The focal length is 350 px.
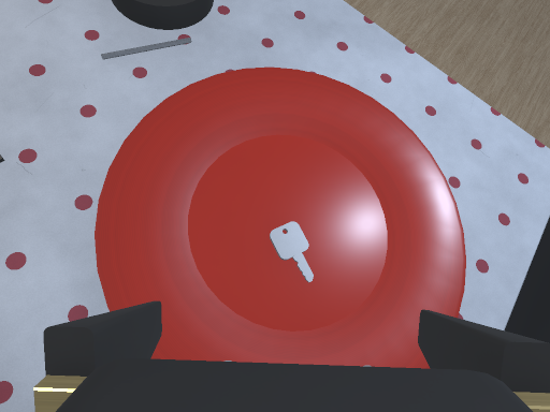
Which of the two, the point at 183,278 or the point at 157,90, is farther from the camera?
the point at 157,90

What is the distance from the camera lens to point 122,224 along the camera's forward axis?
0.225 m

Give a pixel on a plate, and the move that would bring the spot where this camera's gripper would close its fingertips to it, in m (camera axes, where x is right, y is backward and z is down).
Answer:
(260, 179), offset (-0.017, -0.126, -0.068)

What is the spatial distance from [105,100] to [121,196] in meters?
0.092

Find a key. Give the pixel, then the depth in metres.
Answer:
(292, 246), 0.251 metres

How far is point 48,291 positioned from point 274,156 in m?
0.181

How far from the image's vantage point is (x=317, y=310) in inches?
9.50

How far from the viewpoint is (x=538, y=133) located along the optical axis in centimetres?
127.9

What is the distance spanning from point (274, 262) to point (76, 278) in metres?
0.130

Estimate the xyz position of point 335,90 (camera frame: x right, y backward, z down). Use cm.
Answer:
(5.2, -29.7, -9.9)

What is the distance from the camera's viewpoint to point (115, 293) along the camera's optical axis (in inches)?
8.18

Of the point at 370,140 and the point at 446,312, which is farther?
the point at 370,140

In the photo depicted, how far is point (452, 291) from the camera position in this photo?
251mm

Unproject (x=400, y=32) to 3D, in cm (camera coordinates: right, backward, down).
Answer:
(48.1, -132.8, -66.7)

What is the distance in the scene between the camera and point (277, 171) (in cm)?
27.4

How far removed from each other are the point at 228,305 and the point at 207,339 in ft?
0.084

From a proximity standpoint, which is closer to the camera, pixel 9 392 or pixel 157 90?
pixel 9 392

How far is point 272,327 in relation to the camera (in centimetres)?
23.2

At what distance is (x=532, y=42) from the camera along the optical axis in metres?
1.463
